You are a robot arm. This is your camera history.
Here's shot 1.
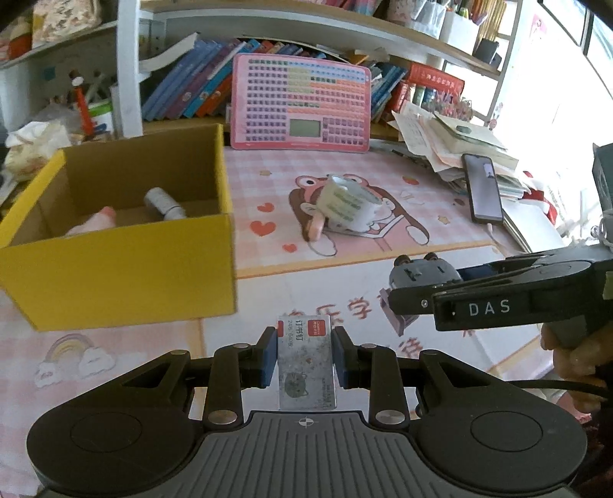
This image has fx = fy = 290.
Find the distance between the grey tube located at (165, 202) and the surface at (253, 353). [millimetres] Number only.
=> 305
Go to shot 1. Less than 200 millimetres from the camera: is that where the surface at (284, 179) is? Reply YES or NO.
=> NO
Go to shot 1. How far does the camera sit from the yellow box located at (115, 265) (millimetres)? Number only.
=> 184
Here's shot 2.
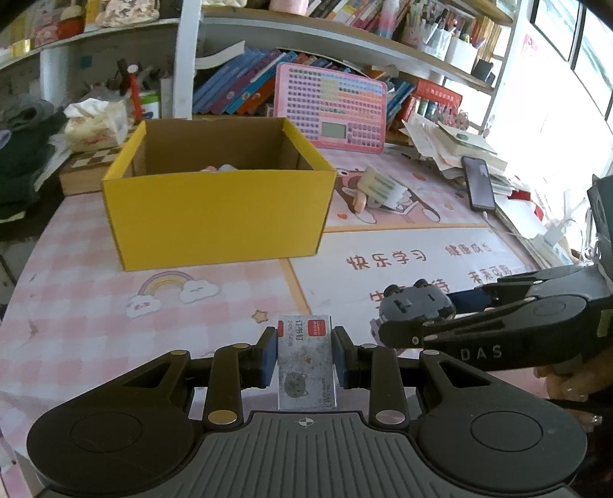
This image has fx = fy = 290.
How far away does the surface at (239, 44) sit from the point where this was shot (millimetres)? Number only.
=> 504
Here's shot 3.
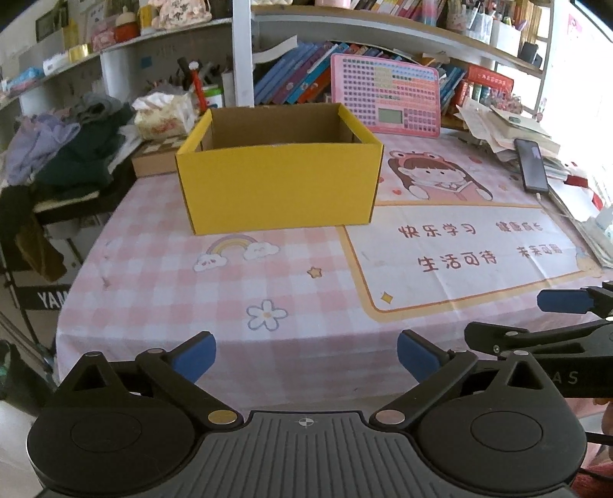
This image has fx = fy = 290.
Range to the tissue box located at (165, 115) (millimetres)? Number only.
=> 470
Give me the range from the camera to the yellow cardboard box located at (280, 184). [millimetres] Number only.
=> 325
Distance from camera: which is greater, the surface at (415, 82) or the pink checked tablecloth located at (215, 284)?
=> surface at (415, 82)
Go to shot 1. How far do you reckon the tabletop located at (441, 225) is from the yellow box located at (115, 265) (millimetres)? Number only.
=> 474
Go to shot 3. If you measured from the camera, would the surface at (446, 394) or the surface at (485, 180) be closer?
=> surface at (446, 394)
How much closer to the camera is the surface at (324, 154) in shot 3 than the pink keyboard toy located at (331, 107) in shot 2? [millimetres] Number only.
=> 349
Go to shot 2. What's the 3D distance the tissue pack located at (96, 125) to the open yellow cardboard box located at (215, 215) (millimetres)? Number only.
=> 360
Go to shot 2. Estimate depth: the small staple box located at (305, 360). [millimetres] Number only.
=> 130
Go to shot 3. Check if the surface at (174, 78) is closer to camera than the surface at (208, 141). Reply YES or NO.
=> NO
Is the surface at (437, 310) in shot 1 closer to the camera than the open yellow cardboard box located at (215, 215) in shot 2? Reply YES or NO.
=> YES
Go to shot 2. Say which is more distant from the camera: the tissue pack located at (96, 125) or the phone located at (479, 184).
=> phone
